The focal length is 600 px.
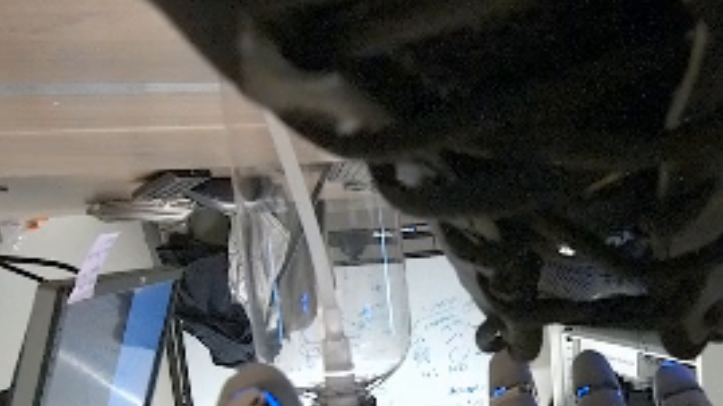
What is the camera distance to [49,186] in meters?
0.880

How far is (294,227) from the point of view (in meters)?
0.272

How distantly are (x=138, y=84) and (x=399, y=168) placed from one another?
0.963ft

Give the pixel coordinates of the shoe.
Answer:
(493, 68)

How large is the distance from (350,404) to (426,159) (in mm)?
198

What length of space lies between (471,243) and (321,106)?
0.146 ft

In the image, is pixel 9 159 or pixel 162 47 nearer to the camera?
pixel 162 47

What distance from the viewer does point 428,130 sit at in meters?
0.075

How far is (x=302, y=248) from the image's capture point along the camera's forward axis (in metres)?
0.272

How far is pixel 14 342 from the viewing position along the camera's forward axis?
7.382ft

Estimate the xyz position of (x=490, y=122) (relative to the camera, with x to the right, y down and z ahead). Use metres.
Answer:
(0.016, -0.009, 0.074)

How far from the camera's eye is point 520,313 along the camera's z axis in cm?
11.9

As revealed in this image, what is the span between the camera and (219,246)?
161.9cm

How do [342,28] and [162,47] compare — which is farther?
[162,47]

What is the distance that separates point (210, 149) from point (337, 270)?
0.995ft

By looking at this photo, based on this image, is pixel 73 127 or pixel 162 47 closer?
pixel 162 47

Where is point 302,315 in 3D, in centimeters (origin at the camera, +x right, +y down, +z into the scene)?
(-2.5, 4.7, 27.1)

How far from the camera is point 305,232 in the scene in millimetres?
271
